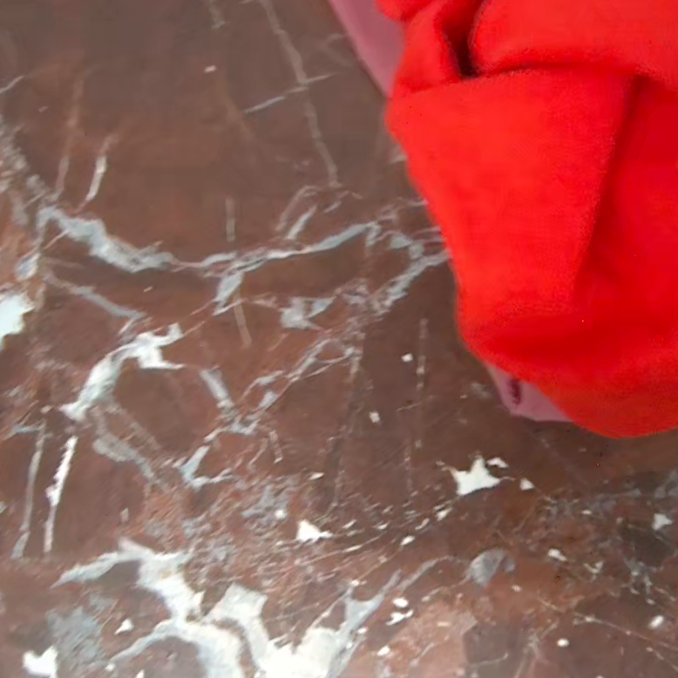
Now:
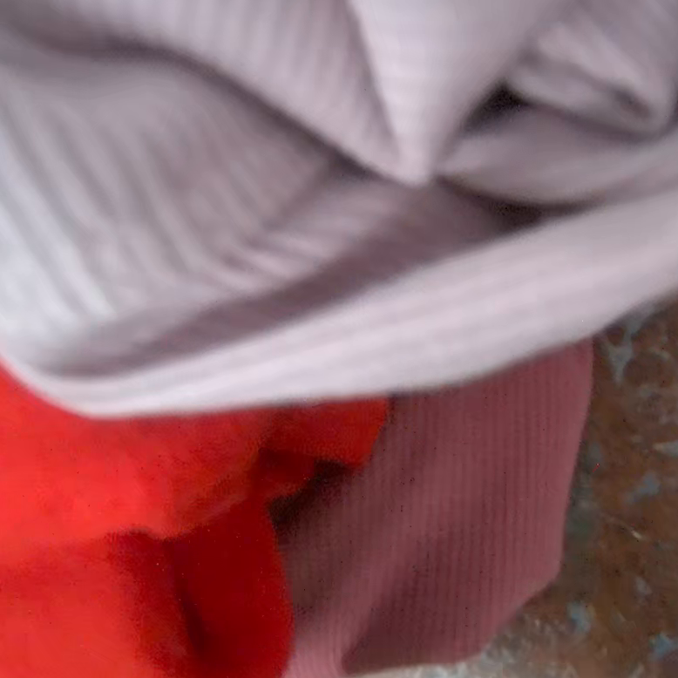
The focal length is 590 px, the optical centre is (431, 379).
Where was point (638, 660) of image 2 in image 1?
out of view
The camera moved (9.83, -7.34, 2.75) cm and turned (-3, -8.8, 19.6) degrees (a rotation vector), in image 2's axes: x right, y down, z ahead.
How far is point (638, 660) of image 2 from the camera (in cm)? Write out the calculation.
Match in image 1: out of view, so can't triangulate
Depth by eye ≈ 11.0 cm
